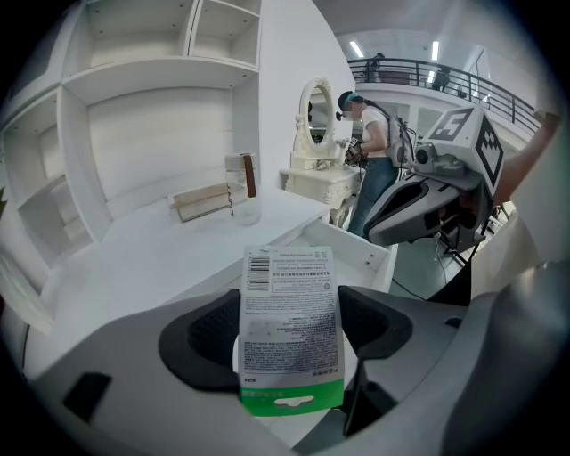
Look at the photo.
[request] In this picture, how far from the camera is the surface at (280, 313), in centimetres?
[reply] 7.8
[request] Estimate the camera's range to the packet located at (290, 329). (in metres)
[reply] 0.073
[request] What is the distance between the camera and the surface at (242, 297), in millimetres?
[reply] 82
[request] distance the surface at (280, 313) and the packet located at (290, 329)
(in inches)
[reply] 0.5
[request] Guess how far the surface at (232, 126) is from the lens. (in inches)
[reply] 24.1
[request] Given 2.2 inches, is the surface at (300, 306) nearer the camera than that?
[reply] No.
